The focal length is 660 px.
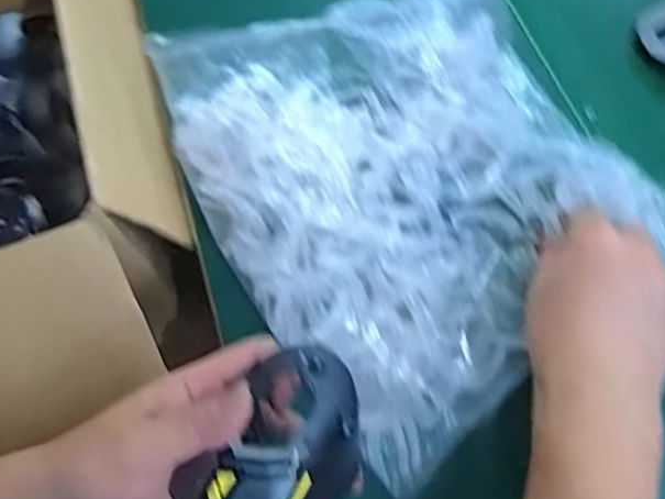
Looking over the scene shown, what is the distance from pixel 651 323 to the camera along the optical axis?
13.75 inches

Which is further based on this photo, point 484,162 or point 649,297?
point 484,162

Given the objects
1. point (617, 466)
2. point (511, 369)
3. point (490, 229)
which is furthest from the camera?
point (490, 229)

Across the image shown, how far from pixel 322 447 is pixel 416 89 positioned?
0.28m

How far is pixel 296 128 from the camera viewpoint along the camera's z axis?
18.54 inches

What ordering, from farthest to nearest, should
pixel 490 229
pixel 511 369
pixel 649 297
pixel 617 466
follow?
1. pixel 490 229
2. pixel 511 369
3. pixel 649 297
4. pixel 617 466

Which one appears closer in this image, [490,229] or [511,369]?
[511,369]

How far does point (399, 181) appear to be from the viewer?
0.47m

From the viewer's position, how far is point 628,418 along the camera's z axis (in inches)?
12.91

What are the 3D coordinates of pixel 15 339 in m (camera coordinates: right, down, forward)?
(-0.190, 0.052, 0.419)

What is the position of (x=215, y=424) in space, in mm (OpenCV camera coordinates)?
(-52, 78, 316)

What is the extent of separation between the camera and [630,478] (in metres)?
0.32

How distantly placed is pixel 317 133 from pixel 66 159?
0.26 m

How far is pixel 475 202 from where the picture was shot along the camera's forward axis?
1.524 ft

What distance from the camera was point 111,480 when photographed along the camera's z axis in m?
0.33

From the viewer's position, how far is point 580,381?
1.130 ft

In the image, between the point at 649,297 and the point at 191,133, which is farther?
the point at 191,133

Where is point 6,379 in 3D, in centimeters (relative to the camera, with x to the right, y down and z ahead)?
(-19.8, 7.7, 42.6)

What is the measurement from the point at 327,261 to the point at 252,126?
0.12m

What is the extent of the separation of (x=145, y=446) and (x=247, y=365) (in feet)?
0.20

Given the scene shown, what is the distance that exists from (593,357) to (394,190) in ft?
0.59

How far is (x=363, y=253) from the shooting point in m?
0.45

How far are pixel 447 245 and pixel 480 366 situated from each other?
8.2cm
